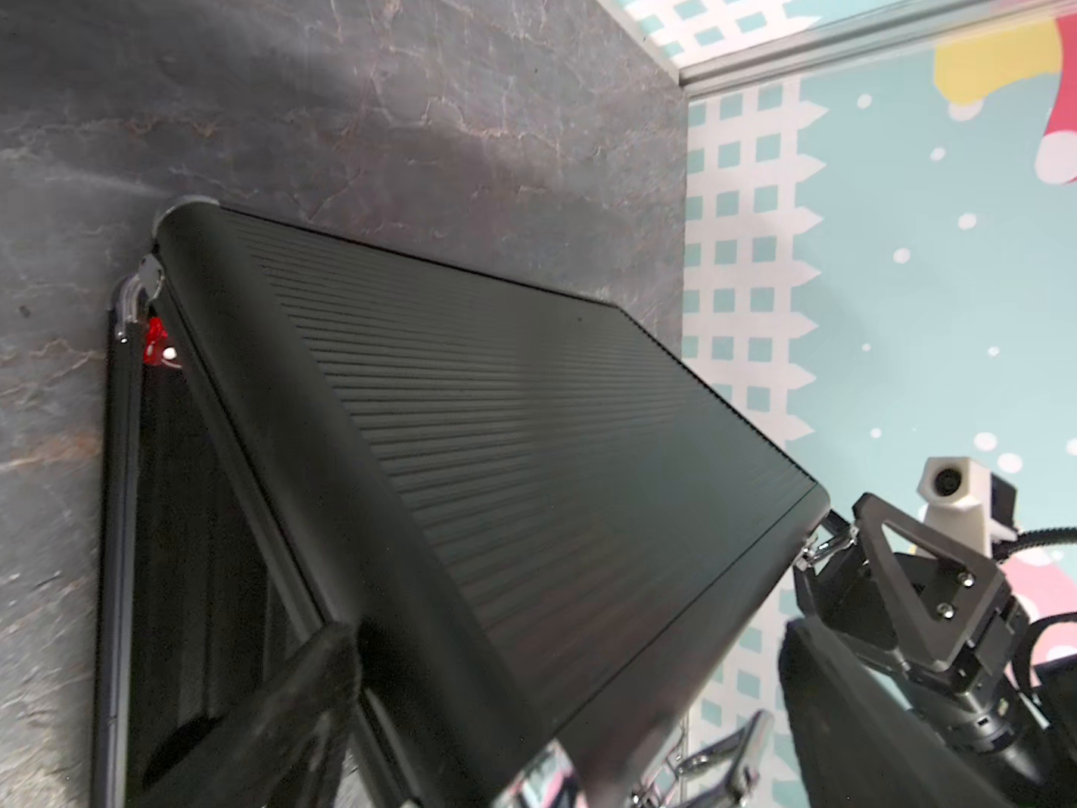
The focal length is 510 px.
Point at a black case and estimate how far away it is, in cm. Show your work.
Pixel: (506, 493)
Edge pixels: (170, 333), (694, 695)
Span in pixels = √((694 − 170)² + (695 − 333)²) = 637 px
Real span ≈ 17.6 cm
Distance from the camera = focal length × real span / span in pixels = 510 × 17.6 / 637 = 14.1 cm
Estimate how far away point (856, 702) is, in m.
0.07
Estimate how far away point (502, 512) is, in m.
0.13
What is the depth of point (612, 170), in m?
0.51
